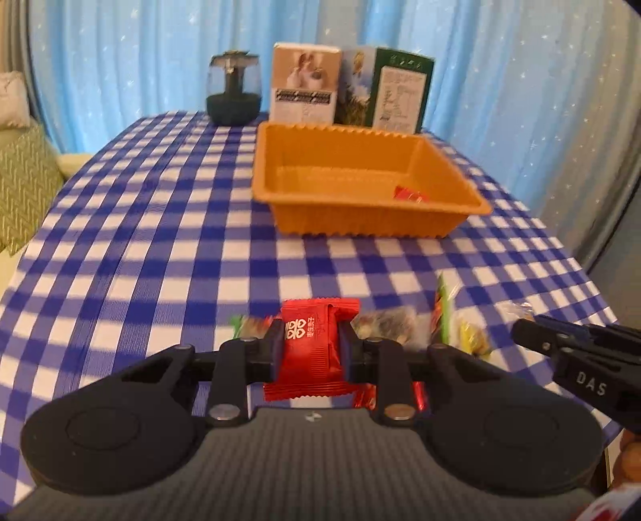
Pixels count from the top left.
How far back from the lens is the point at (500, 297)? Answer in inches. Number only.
11.3

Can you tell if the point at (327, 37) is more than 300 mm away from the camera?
yes

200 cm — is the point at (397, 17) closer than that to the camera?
yes

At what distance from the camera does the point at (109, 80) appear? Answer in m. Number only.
0.783

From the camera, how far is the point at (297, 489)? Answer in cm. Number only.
3.9

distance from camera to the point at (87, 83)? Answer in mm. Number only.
779

